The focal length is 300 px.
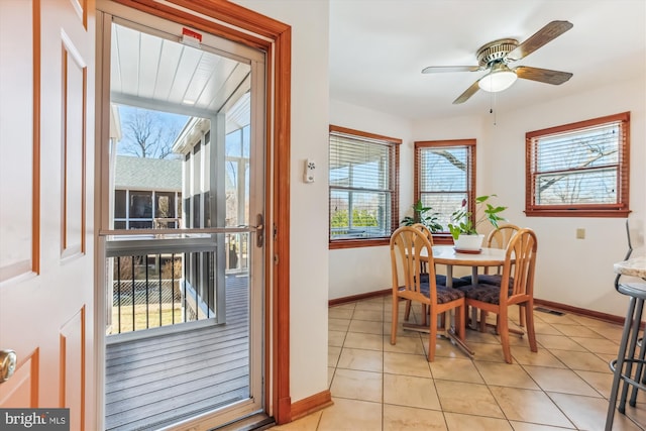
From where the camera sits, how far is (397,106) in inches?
152

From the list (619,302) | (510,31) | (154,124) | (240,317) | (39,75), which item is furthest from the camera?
(619,302)

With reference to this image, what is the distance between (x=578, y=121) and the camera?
133 inches

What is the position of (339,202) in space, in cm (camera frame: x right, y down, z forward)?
(22, -17, 384)

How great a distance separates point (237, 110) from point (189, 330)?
1.51m

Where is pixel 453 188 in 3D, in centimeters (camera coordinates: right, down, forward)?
(189, -39, 427)

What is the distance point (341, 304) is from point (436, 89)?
276 cm

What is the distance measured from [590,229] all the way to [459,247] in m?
1.79

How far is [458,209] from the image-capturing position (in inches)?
167

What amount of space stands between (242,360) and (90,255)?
1.16 meters

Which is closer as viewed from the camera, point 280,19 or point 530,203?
point 280,19

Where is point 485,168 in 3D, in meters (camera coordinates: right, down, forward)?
(2.28, -0.67, 4.16)

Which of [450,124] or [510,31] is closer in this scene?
[510,31]

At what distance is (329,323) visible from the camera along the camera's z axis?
3057mm

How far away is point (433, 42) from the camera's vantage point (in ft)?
7.98

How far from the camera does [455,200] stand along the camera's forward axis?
4258mm

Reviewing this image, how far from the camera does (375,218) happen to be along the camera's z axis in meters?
4.18

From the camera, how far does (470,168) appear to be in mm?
4184

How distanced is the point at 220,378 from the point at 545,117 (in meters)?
4.44

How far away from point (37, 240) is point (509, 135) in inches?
185

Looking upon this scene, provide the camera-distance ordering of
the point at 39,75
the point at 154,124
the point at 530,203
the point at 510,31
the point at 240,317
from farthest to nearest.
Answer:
the point at 530,203, the point at 510,31, the point at 240,317, the point at 154,124, the point at 39,75

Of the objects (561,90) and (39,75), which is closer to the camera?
(39,75)

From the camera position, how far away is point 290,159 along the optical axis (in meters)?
1.60
